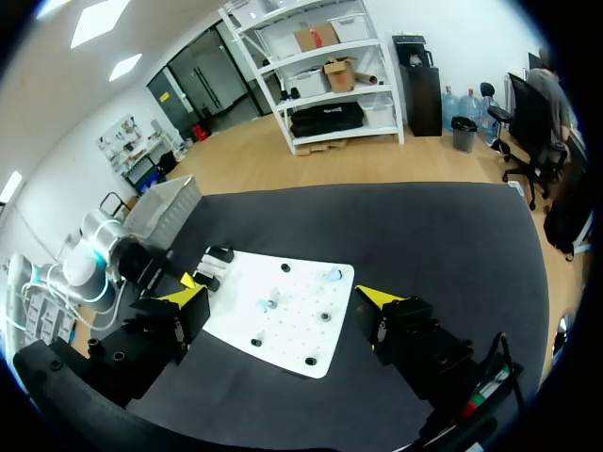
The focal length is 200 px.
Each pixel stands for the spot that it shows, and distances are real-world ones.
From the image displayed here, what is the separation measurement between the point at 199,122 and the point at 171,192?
13.406 ft

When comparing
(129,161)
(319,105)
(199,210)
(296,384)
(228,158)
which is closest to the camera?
(296,384)

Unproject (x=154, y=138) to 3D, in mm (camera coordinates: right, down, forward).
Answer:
(-2974, -1807, 3445)

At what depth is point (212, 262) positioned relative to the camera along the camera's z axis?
1.220 feet

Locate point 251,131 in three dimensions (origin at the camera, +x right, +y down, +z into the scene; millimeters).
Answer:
(-638, -1507, 3118)

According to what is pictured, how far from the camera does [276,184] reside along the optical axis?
1.802 metres

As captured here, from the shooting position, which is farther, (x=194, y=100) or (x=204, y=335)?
(x=194, y=100)

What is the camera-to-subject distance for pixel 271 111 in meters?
3.417

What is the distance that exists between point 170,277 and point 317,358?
0.377m

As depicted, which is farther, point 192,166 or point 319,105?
point 192,166

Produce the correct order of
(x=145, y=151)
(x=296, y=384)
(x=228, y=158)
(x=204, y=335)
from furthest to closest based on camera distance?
1. (x=145, y=151)
2. (x=228, y=158)
3. (x=204, y=335)
4. (x=296, y=384)

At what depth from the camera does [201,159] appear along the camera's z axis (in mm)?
3183

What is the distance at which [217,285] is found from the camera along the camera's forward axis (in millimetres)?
313

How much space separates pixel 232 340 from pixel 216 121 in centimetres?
444.4

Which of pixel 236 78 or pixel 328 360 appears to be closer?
pixel 328 360

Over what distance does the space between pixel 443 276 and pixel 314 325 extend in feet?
0.610

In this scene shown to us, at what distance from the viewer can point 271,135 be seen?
2.641 metres

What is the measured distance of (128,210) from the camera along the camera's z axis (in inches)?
107.08

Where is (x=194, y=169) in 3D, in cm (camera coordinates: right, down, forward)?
(-157.5, -85.4, 300.8)

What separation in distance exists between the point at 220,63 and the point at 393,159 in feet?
11.374

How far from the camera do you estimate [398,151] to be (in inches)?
58.77

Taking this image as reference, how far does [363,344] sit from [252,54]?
353.7 centimetres

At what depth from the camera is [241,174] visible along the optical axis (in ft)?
7.153
